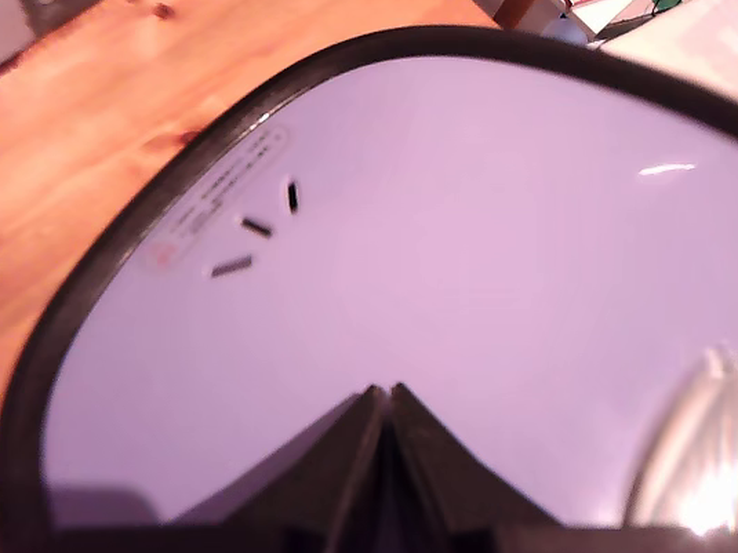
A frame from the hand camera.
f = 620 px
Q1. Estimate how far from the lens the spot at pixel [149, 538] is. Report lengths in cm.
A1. 5.8 centimetres.

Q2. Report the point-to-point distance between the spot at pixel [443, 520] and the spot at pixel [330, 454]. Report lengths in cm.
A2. 2.5 centimetres.

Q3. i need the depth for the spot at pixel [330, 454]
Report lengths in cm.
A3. 10.0 centimetres.

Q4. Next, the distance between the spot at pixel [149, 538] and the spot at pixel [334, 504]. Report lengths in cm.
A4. 3.2 centimetres.

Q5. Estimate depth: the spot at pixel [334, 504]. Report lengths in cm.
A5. 8.5 centimetres.

